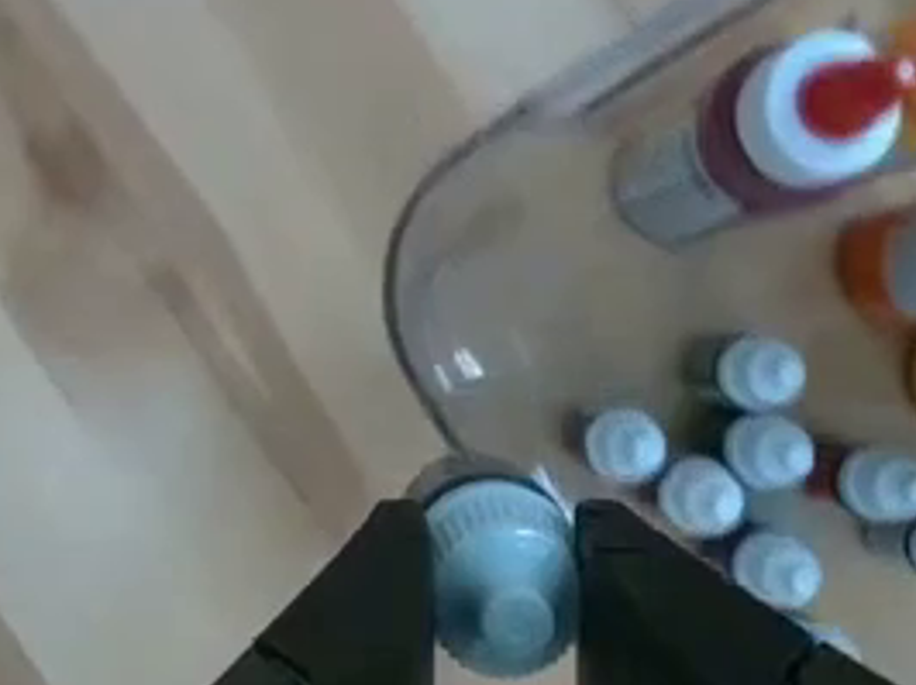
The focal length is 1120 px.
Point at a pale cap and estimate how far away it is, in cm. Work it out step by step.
Location: (501, 549)
Edges: (496, 479), (514, 675)
Apparent span = sqrt((514 - 496)^2 + (675 - 479)^2) = 197 px
Actual span ≈ 1.9 cm
Depth = focal length * actual span / apparent span = 1120 * 1.9 / 197 = 10.8 cm
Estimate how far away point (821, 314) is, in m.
0.32
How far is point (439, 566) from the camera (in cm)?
10.3
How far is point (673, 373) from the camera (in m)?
0.31
